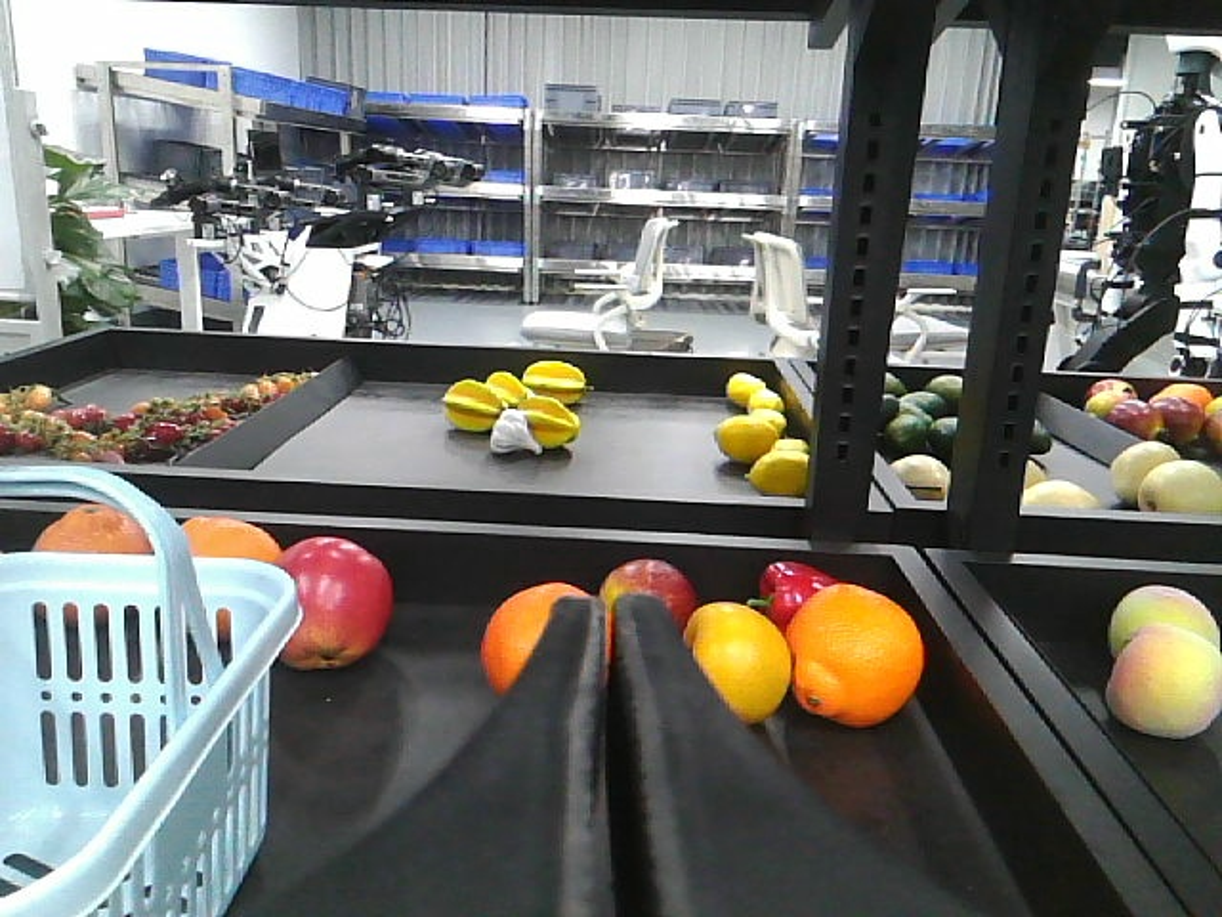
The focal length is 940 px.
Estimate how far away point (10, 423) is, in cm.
121.9
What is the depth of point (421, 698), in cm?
68.8
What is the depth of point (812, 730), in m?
0.668
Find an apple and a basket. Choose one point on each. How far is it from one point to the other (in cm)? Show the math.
Apple: pixel (335, 598), depth ≈ 68.6 cm
Basket: pixel (115, 650), depth ≈ 52.3 cm
Offset across the image ≈ 7.2 cm
Depth offset = 68.6 - 52.3 = 16.3 cm
Straight-line distance = sqrt(offset across the image^2 + depth offset^2) = sqrt(7.2^2 + 16.3^2) = 17.8 cm
